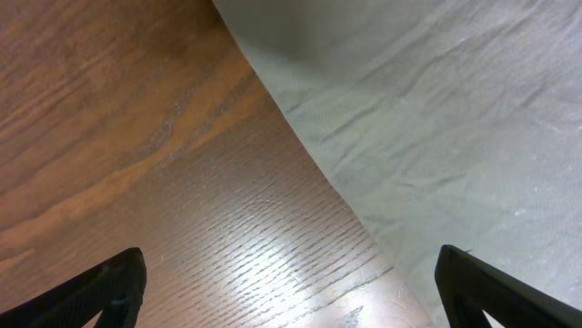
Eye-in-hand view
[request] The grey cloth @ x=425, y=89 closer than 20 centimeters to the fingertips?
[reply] yes
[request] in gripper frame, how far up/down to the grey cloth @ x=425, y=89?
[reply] up by 3.5 centimeters
